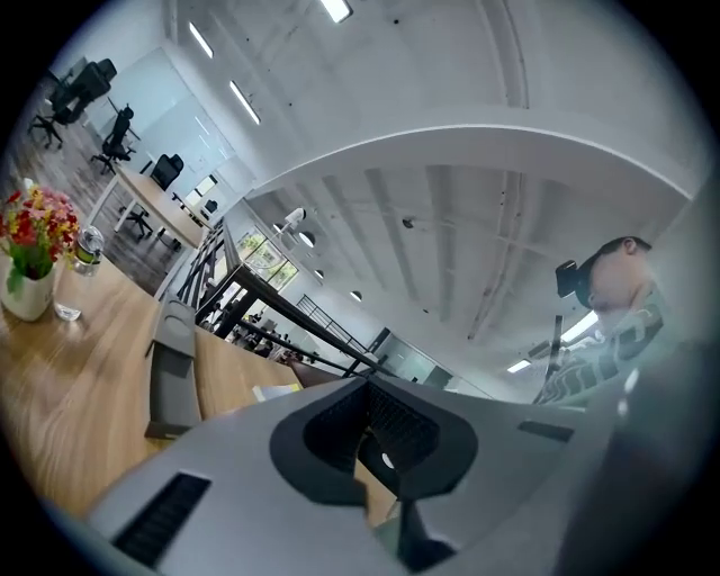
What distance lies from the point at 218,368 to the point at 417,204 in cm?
350.1

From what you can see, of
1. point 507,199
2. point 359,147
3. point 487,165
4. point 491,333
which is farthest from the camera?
point 491,333

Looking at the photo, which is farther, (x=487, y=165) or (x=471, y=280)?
(x=471, y=280)

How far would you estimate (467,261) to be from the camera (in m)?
3.08

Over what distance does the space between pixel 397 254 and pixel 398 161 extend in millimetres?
3928

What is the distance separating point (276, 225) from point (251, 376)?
21.697ft

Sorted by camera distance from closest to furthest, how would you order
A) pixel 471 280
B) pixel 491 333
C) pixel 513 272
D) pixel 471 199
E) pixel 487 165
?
pixel 487 165 < pixel 471 199 < pixel 513 272 < pixel 471 280 < pixel 491 333

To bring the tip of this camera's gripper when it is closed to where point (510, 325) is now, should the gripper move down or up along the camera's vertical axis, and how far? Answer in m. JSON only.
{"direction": "down", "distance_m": 0.778}

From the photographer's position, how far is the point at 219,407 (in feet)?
1.00

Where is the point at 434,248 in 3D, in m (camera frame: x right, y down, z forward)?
(1.583, -0.963, 3.507)

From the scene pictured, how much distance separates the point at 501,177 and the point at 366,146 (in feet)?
5.95

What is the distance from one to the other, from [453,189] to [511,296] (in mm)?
2349

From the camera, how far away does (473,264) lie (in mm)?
3033

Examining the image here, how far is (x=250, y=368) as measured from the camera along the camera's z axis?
1.859 feet

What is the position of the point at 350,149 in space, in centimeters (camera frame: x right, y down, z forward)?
(-9.6, -113.0, 110.9)

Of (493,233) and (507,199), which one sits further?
(493,233)

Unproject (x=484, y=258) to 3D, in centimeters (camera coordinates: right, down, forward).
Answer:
(222.4, -61.8, 269.7)

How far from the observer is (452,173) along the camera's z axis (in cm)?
198.9

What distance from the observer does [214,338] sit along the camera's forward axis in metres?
0.52

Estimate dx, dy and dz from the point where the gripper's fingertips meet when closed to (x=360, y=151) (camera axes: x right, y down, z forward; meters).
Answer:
(-0.024, -1.122, 0.965)

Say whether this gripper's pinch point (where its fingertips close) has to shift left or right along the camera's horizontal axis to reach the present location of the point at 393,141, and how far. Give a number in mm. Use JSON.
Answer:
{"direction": "right", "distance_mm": 184}

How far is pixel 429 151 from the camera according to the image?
2.543 feet

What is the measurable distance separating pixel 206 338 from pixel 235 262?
393 millimetres

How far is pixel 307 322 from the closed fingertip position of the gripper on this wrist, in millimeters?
1063

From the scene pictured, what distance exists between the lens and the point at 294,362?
1003 mm

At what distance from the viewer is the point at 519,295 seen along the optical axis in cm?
257.6

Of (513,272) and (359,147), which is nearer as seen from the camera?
(359,147)
